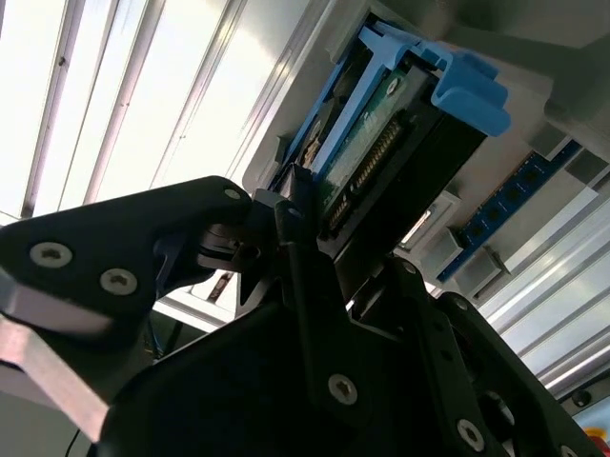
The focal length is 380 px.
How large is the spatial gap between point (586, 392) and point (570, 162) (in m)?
0.253

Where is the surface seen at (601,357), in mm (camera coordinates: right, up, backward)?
(286, -125, -358)

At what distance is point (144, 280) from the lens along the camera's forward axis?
7.1cm

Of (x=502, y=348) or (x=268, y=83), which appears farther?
(x=268, y=83)

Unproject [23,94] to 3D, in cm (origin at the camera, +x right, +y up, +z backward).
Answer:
(-18.4, 8.7, -24.6)

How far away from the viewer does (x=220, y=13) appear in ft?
0.712

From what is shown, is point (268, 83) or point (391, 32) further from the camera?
point (268, 83)

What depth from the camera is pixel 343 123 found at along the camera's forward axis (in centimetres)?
14.5

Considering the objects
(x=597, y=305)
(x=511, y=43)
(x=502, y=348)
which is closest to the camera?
(x=502, y=348)

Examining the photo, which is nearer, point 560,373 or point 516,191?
point 516,191

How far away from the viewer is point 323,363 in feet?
0.221

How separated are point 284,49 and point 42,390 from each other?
8.33 inches

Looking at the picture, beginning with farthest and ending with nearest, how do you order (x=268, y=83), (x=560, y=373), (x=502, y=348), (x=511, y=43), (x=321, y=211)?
(x=560, y=373)
(x=268, y=83)
(x=511, y=43)
(x=321, y=211)
(x=502, y=348)

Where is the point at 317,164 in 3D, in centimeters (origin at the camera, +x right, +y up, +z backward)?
(0.6, 2.6, -15.6)

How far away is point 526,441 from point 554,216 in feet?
0.785

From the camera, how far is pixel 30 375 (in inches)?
2.56

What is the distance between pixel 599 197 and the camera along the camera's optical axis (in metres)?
0.270

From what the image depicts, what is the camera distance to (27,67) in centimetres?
23.6

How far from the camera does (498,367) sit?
99mm

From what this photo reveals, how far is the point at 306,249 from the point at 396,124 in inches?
1.65

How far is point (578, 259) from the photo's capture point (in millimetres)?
299

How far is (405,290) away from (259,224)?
1.83 inches
